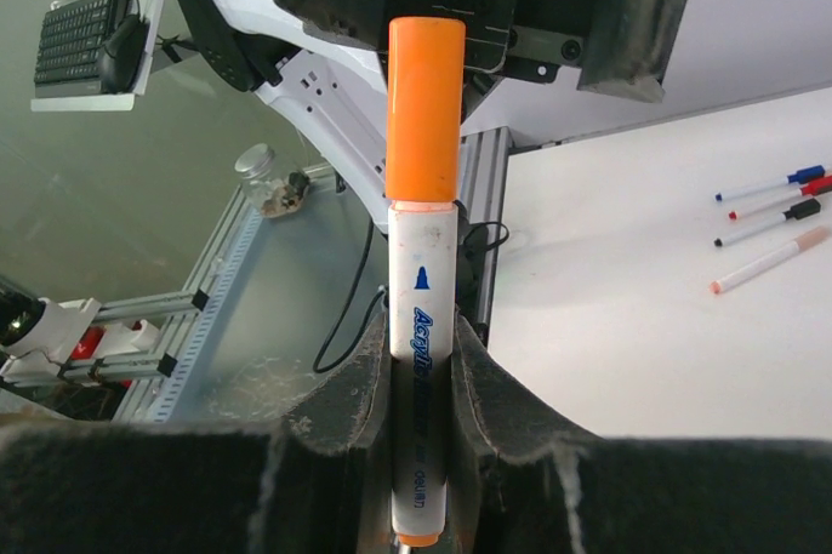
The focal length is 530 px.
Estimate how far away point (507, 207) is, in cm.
72.3
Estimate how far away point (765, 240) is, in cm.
53.6
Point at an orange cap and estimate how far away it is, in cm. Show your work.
Pixel: (426, 39)
Edges: (421, 200), (428, 17)
Size in the image = √((428 - 421)² + (200 - 17)²) = 183 px
Real size ≈ 3.0 cm
Distance from the camera = focal length · real size / size in the image = 530 · 3.0 / 183 = 8.7 cm
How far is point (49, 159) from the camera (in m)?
1.532
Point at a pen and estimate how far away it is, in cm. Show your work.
Pixel: (815, 235)
Edges: (712, 290), (828, 229)
Size in the image = √((828 - 712)² + (290 - 229)²) = 131 px
Real size ≈ 12.7 cm
Distance from the camera = focal length · real size / size in the image = 530 · 12.7 / 131 = 51.4 cm
